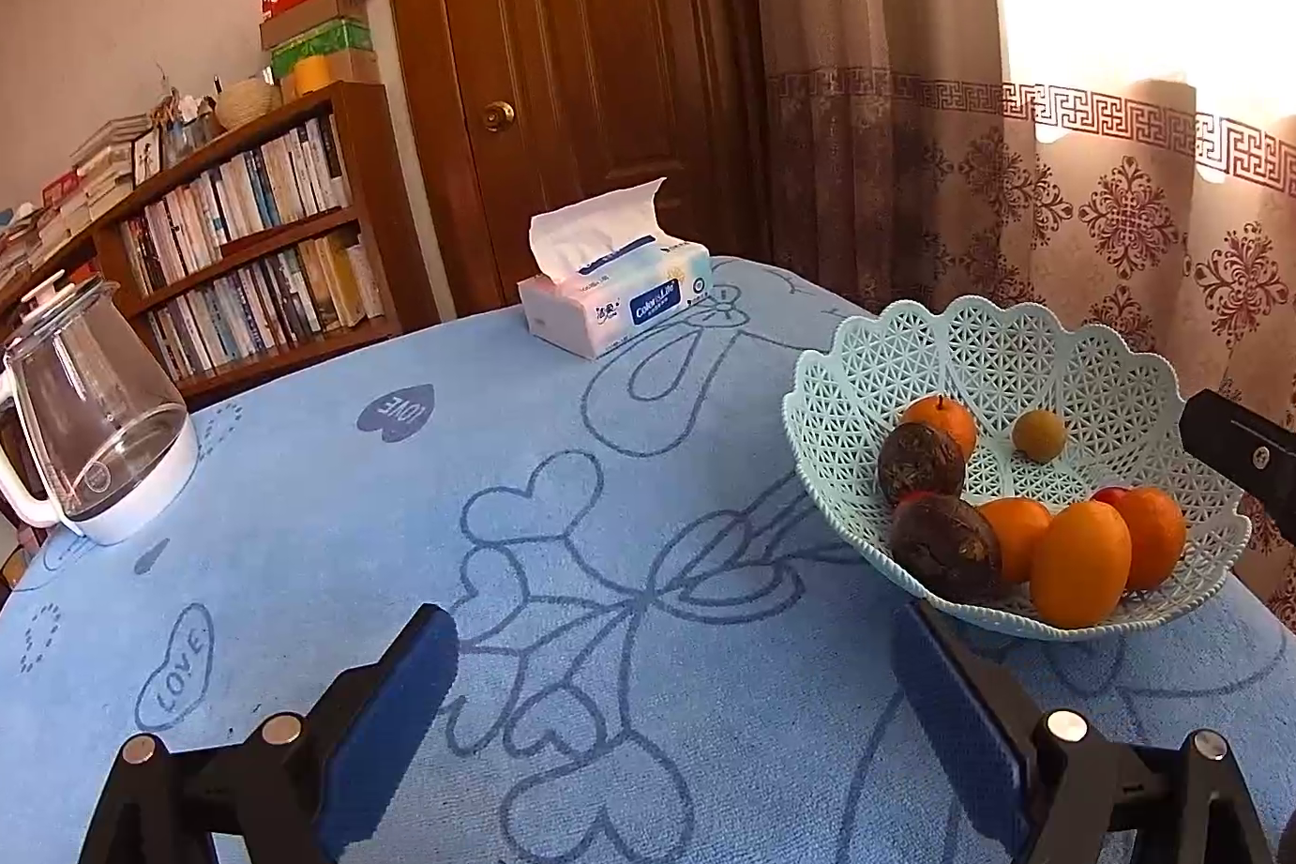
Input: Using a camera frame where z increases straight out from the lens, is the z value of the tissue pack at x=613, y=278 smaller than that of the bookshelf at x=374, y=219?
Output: Yes.
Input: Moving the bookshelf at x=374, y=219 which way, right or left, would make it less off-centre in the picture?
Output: Right.
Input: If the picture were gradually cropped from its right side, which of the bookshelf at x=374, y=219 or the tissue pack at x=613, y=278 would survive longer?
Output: The bookshelf.
